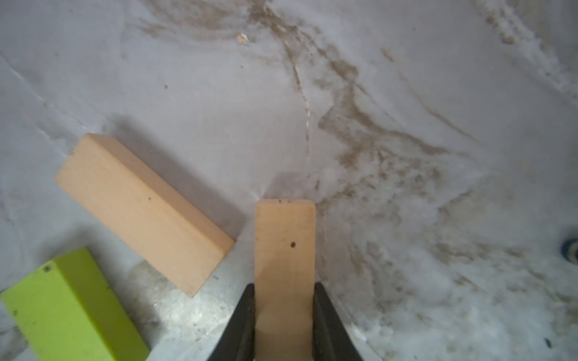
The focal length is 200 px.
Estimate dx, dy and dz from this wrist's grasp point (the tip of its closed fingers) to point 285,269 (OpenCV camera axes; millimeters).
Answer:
(1, -16, -12)

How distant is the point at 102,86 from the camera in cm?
9.7

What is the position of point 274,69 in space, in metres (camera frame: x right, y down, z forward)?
(-0.005, -0.048, 0.095)

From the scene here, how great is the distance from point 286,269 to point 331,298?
0.035 meters

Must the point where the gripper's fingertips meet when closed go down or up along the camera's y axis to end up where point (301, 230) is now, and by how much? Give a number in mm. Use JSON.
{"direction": "up", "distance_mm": 31}

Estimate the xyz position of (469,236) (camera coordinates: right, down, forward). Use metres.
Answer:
(0.088, 0.026, 0.096)

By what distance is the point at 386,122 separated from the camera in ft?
0.311

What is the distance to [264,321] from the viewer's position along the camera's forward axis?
83mm

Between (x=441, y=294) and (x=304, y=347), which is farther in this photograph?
(x=441, y=294)

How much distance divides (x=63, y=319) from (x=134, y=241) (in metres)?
0.046

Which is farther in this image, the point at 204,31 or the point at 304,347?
the point at 204,31

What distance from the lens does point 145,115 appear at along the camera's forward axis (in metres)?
0.097

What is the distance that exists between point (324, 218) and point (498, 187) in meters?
0.083

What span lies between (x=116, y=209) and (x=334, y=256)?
99 mm

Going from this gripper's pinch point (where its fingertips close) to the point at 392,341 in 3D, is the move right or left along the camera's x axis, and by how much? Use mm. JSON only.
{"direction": "right", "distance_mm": 54}

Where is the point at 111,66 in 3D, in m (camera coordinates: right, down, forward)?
(-0.082, -0.050, 0.096)

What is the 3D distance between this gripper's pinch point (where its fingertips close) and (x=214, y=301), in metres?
0.035

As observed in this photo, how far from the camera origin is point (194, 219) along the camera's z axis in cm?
8.8

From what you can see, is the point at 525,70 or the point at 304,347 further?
the point at 525,70

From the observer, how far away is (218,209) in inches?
3.88

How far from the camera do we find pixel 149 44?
0.095m

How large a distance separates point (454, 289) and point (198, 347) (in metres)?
0.129

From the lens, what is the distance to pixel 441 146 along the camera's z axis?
0.095 m

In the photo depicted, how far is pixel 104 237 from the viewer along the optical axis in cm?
10.1

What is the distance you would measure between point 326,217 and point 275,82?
0.211 feet
